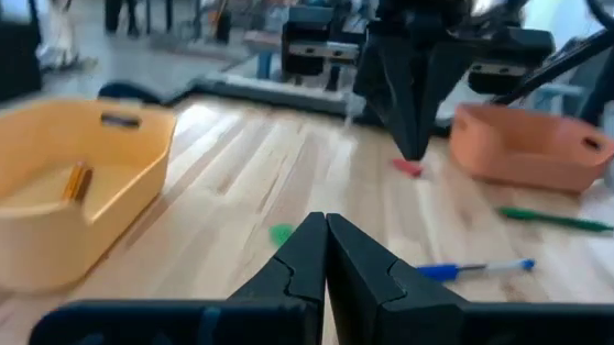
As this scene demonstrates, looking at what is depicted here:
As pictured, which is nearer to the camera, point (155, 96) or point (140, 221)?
point (140, 221)

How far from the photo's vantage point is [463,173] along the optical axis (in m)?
0.526

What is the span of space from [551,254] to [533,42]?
0.245 meters

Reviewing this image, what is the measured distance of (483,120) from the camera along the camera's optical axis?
0.589 metres

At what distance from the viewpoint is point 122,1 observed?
4612 mm

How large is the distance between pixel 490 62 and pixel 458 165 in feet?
1.120

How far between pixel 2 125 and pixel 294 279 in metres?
0.370

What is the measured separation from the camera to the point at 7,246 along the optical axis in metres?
0.208

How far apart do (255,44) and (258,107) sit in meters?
1.077

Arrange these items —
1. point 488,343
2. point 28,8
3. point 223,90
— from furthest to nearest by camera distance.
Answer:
point 28,8
point 223,90
point 488,343

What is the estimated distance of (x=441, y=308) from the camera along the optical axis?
0.135 feet

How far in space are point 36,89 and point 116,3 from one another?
232.5 cm

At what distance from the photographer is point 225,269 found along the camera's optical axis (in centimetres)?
28.8

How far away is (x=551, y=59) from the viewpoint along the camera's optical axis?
0.587 m

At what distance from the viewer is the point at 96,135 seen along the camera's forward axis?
38.1 centimetres

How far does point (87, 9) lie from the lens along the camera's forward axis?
4.563 m

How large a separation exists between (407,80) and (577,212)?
0.391 meters

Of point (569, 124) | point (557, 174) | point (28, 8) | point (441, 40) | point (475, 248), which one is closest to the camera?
point (441, 40)

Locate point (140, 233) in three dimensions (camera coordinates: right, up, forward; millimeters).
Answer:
(-148, -54, 312)

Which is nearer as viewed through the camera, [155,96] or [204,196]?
[204,196]

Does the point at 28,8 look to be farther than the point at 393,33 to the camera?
Yes

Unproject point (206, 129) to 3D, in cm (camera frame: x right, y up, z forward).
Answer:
(-15.7, 6.8, 55.0)

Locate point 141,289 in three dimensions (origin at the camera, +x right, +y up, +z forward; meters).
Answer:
(-0.121, -0.086, 0.257)
